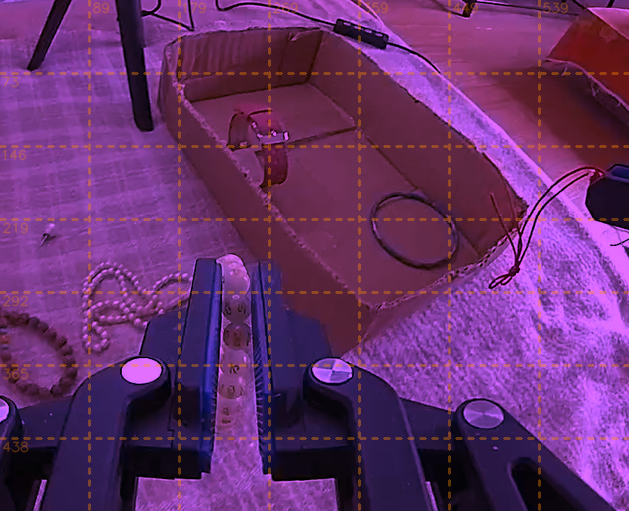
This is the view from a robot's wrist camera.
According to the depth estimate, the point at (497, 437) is 7 centimeters from the camera.
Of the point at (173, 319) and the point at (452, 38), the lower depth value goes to the point at (173, 319).
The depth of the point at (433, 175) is 38 centimeters.
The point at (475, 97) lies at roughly 128 centimeters from the camera.
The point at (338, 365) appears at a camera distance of 9 centimeters.
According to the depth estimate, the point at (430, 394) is 29 centimeters from the camera.
